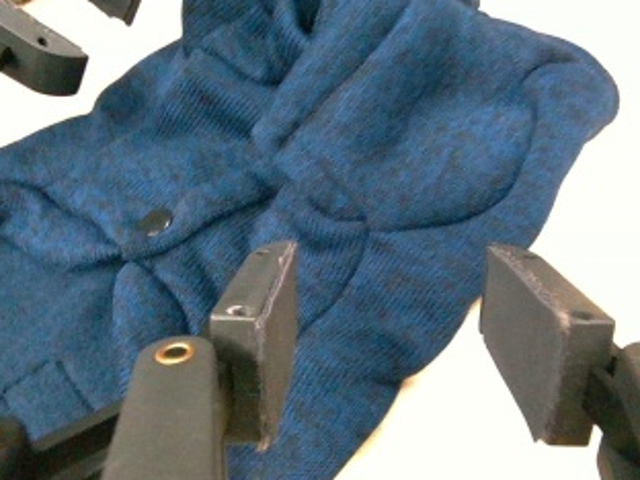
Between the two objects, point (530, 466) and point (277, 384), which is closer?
point (277, 384)

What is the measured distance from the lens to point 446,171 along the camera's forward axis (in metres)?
0.15

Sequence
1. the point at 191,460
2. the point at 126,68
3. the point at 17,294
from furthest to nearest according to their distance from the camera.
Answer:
the point at 126,68
the point at 17,294
the point at 191,460

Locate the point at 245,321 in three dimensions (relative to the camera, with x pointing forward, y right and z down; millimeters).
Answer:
(70, -11, 13)

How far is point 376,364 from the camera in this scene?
5.59 inches

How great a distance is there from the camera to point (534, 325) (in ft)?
0.25

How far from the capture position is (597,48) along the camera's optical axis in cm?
20.5

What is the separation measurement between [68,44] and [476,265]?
148mm

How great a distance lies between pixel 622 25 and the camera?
0.688 feet

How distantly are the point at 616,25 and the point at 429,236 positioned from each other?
165mm

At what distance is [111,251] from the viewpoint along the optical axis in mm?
165

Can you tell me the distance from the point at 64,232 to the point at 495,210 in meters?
0.16

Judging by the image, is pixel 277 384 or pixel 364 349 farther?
pixel 364 349

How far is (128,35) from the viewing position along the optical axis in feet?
0.84

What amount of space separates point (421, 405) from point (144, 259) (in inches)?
4.18

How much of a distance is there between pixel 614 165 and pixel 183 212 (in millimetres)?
170

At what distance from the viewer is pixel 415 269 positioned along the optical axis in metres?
0.14

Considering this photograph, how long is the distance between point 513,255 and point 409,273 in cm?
5.8

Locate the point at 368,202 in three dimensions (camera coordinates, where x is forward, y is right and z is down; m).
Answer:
(0.148, 0.016, -0.013)

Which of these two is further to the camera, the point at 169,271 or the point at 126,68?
the point at 126,68

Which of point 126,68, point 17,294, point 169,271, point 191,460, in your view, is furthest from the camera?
point 126,68

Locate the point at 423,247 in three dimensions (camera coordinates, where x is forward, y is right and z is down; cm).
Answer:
(14.5, 3.4, 0.2)

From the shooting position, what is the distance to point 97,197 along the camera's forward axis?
0.577ft
